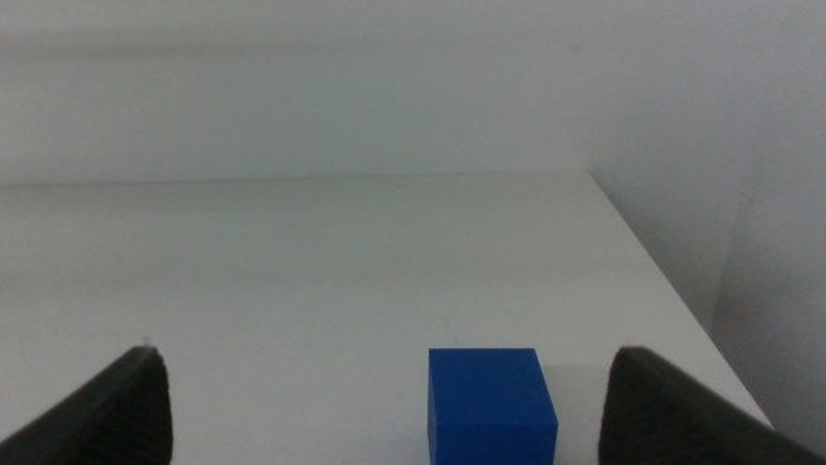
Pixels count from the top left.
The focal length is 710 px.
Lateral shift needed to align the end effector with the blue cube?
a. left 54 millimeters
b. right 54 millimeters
b
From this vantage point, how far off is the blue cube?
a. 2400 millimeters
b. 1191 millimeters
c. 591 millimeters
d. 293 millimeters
d
